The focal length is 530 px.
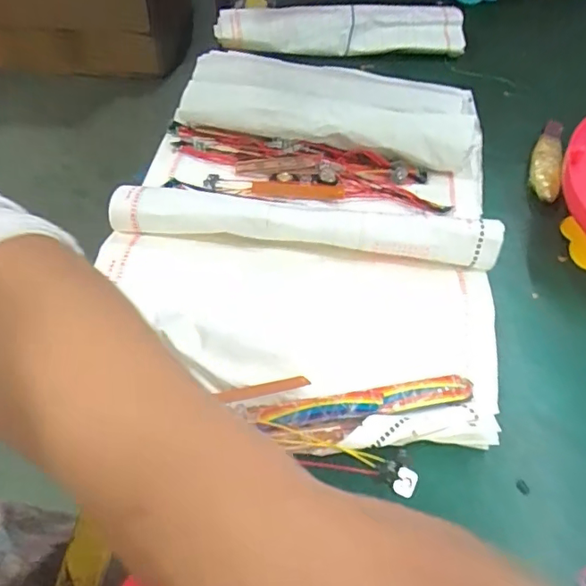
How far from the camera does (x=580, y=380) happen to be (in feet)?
1.187

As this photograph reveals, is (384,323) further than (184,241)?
No

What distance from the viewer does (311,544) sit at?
0.139 m

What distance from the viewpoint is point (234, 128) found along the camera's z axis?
1.655ft

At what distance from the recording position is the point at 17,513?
382mm

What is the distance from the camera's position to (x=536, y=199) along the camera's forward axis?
46.4 centimetres

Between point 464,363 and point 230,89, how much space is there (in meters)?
0.339

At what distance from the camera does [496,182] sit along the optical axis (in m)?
0.481

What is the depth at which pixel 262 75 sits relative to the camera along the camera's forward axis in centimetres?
51.0

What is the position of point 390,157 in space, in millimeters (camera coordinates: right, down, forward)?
(88, -121, 470)

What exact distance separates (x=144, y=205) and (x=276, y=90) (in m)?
0.185

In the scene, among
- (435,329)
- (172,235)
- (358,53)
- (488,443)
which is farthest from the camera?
(358,53)

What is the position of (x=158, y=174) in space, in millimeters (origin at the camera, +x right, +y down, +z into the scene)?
(-128, -112, 499)

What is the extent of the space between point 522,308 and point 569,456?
10.8 centimetres

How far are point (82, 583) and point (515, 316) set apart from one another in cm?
32.1

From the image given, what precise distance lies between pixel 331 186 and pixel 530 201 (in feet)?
0.578

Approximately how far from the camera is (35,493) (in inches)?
16.38

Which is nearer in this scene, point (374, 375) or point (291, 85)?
point (374, 375)

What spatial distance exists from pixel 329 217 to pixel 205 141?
190mm

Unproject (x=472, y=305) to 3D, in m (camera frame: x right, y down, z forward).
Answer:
(0.127, 0.009, 0.372)

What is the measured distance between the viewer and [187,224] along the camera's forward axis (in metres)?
0.402

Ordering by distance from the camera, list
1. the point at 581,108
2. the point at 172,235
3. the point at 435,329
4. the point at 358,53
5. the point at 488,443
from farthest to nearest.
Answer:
the point at 358,53
the point at 581,108
the point at 172,235
the point at 435,329
the point at 488,443

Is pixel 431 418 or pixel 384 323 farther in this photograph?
pixel 384 323
